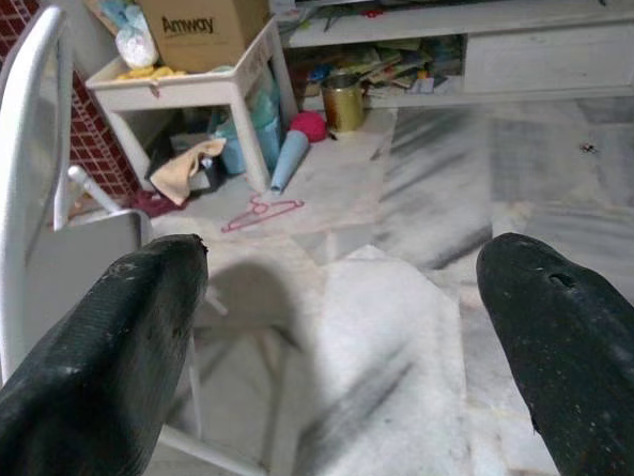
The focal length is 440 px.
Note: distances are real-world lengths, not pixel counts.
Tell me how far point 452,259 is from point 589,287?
99.6cm

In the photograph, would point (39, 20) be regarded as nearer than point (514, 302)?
No

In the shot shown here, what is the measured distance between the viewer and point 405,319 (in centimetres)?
93.5

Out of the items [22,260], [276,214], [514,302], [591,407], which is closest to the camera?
[591,407]

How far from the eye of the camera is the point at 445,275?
3.280 feet

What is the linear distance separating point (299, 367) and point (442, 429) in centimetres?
29.4

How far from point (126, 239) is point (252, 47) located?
0.778 meters

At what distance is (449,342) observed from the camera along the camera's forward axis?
88.2cm

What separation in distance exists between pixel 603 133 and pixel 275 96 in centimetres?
99.2

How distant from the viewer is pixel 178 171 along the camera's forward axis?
127.9 cm

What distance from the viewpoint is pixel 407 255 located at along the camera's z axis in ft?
3.476

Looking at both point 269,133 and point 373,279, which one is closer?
point 373,279

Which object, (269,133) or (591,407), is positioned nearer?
(591,407)

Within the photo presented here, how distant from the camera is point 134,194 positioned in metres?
1.418

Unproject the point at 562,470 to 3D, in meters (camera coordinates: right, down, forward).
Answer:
(0.041, 0.039, 0.073)

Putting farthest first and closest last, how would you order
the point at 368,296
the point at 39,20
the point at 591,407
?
the point at 368,296 > the point at 39,20 > the point at 591,407

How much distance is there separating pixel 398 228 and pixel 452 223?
138 millimetres

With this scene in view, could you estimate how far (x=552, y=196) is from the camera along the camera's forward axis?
1121 mm

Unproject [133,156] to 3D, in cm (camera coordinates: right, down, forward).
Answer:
(-57.2, -25.4, 135.6)

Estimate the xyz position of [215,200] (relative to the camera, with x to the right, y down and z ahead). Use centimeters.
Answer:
(-31.2, -11.6, 134.4)

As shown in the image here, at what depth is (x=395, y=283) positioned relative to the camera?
3.297ft

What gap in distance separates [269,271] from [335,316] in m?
0.221

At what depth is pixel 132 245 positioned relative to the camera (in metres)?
0.659
